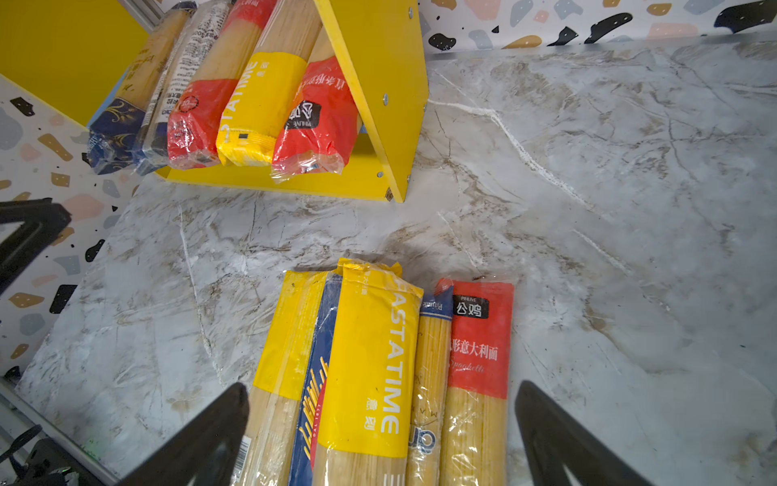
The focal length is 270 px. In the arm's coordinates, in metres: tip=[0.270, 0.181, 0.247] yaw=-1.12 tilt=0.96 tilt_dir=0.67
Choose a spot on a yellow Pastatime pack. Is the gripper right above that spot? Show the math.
Yellow Pastatime pack: pixel (368, 393)
Where the gripper would land: (438, 386)
Offset right in the image: about -0.058 m
Offset up in the image: about -0.005 m
Image right, in the arm's axes = (cos(yaw), sin(yaw)) = (cos(-1.12), sin(-1.12)) = (0.436, -0.900)
Image up, in the arm's axes = (-sin(yaw), cos(yaw)) = (0.900, 0.436)
Move = offset right * image right + offset up * image up = -0.058 * (0.436, -0.900) + (-0.005) * (0.900, 0.436) = (-0.030, 0.050) m
Goal = tip + move = (0.270, 0.181) + (-0.030, 0.050) = (0.240, 0.231) m
Distance to move = sqrt((-0.030)^2 + 0.050^2) = 0.058 m
Lined up (within 0.02 m)? 0.058 >= 0.02, so no
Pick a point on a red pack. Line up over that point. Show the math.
Red pack: pixel (317, 139)
Where the gripper would land: (438, 386)
Offset right in the image: about -0.074 m
Offset up in the image: about 0.182 m
Image right, in the arm's axes = (cos(yaw), sin(yaw)) = (cos(-1.12), sin(-1.12)) = (0.436, -0.900)
Image up, in the arm's axes = (-sin(yaw), cos(yaw)) = (0.900, 0.436)
Move = offset right * image right + offset up * image up = -0.074 * (0.436, -0.900) + 0.182 * (0.900, 0.436) = (0.132, 0.146) m
Goal = tip + move = (0.270, 0.181) + (0.132, 0.146) = (0.402, 0.327) m
Distance to move = sqrt(0.132^2 + 0.146^2) = 0.197 m
Lined up to begin with (within 0.02 m)? 0.197 >= 0.02, so no
